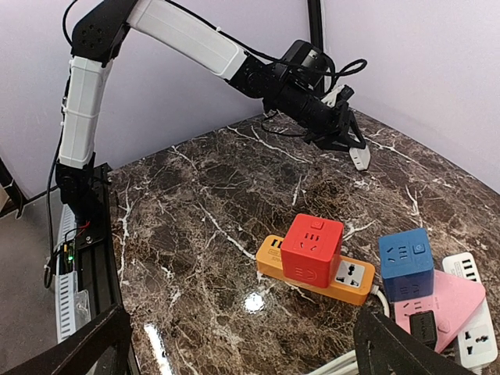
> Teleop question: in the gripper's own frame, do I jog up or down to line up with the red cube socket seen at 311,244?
down
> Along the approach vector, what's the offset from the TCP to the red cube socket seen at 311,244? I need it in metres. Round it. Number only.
0.17
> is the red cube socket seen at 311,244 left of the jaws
nope
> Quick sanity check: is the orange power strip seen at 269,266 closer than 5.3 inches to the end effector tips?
nope
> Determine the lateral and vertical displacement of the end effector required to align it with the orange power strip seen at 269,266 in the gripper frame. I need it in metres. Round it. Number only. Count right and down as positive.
0.03, 0.15
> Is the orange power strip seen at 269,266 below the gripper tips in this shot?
nope
